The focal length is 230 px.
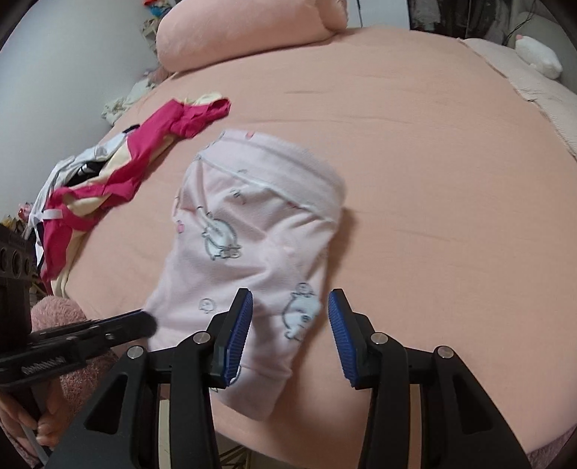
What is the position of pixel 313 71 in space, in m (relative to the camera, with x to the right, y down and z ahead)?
(0.058, -0.370, 0.428)

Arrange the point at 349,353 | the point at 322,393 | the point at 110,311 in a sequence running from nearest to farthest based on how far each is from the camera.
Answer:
the point at 349,353
the point at 322,393
the point at 110,311

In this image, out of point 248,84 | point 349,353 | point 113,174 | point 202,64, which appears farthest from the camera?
point 202,64

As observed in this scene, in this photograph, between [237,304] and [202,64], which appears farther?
[202,64]

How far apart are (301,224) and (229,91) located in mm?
502

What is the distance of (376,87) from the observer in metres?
0.333

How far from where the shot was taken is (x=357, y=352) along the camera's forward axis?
70 mm

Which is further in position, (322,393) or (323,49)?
(323,49)

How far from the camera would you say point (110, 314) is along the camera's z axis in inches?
8.27

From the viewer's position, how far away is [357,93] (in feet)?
1.088

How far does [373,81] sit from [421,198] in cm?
30.3

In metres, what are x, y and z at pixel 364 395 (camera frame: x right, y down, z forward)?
(0.053, 0.111, 0.124)

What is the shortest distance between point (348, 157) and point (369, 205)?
0.072m

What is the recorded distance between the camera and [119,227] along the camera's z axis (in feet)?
0.970

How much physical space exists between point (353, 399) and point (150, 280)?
23.2 centimetres

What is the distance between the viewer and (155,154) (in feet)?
1.191

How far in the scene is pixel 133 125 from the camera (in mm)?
405

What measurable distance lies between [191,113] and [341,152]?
1.090 feet

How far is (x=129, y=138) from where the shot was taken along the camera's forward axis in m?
0.352

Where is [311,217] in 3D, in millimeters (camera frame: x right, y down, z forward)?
(15, -11, 150)

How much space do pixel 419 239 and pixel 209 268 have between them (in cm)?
16.9

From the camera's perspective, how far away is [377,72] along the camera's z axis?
37.2cm
